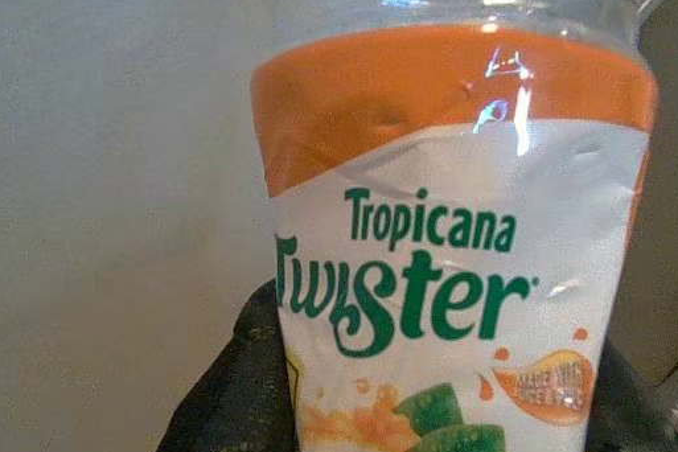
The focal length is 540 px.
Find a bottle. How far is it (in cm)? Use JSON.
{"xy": [455, 95], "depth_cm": 5.8}
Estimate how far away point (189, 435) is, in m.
0.063
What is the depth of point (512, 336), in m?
0.061
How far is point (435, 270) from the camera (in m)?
0.061
